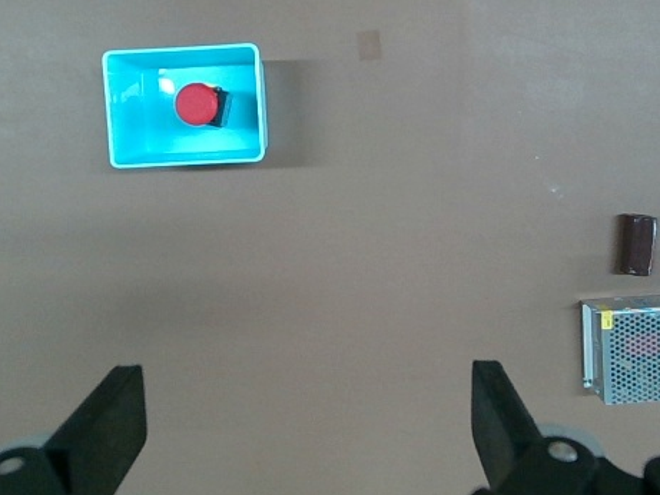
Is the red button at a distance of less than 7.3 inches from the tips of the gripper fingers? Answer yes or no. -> No.
